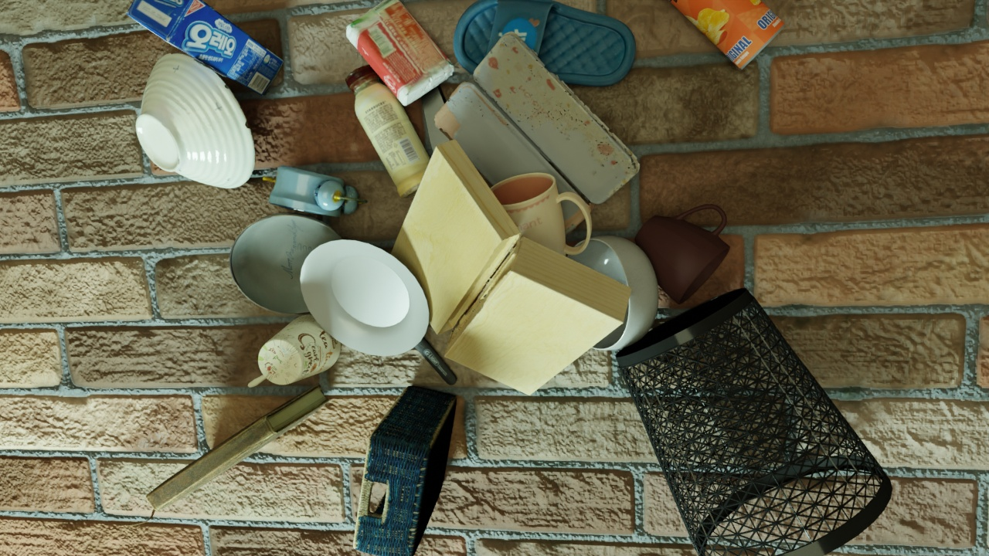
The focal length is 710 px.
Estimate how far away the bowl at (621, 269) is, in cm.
82.5
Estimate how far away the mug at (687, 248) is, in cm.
81.7
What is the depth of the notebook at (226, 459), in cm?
90.9
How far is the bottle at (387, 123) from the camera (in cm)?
87.0
